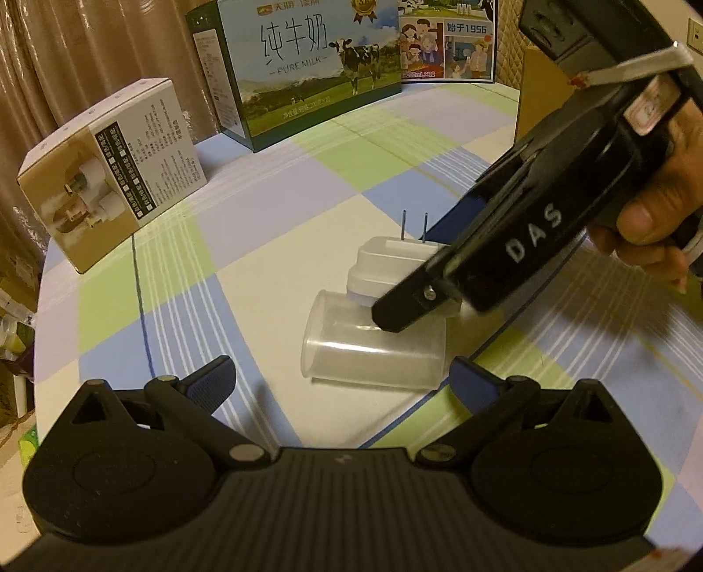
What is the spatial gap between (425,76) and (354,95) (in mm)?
178

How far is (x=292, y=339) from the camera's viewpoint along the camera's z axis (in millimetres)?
199

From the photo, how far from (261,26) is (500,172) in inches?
11.68

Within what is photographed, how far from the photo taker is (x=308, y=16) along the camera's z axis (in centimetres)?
29.4

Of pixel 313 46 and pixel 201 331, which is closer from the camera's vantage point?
pixel 201 331

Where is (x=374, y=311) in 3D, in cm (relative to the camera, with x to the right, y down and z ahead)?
(1.5, 1.5, 15.8)

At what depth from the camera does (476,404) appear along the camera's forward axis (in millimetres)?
110

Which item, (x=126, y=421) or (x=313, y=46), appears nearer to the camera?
(x=126, y=421)

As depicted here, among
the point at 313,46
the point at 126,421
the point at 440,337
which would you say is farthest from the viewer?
the point at 313,46

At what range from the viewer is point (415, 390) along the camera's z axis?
0.555 ft

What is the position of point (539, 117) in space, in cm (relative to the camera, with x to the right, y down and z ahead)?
(20.6, -17.2, 27.1)

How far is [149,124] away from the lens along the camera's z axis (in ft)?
0.817

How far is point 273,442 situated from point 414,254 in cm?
12.3

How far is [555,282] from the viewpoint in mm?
202

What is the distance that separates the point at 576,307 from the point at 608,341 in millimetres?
35

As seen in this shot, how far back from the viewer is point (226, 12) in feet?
0.777

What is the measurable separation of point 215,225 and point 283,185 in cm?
7.7

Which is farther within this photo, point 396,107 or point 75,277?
point 396,107

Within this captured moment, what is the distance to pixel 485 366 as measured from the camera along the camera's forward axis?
172mm

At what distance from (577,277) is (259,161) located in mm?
339

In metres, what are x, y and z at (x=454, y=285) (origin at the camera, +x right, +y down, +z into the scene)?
(0.037, 0.002, 0.107)

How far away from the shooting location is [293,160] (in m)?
0.343

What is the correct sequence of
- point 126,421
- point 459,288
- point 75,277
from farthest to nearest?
1. point 75,277
2. point 459,288
3. point 126,421
